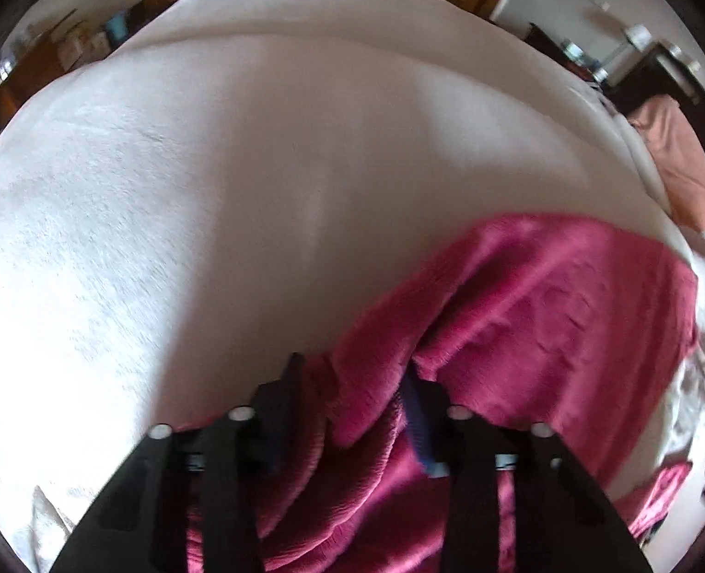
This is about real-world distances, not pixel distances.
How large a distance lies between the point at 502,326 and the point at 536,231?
0.059 m

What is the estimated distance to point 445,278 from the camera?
4.40 inches

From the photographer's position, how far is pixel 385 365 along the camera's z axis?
0.095 m

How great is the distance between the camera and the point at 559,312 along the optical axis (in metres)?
0.148

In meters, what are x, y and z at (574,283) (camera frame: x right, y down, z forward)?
(0.156, -0.003, 0.155)

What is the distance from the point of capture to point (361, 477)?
0.284 ft

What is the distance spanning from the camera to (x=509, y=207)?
0.175 metres

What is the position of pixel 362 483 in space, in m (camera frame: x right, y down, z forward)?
(0.004, 0.072, 0.085)

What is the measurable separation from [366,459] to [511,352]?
0.313 ft

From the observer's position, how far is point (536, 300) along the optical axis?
0.142 metres

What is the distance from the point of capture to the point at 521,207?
0.179 metres

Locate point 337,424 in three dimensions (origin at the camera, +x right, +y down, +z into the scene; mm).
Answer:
(-5, 48, 91)

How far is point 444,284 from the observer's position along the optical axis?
11.1cm

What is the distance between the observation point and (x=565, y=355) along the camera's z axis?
0.144 meters

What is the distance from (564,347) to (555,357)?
12mm
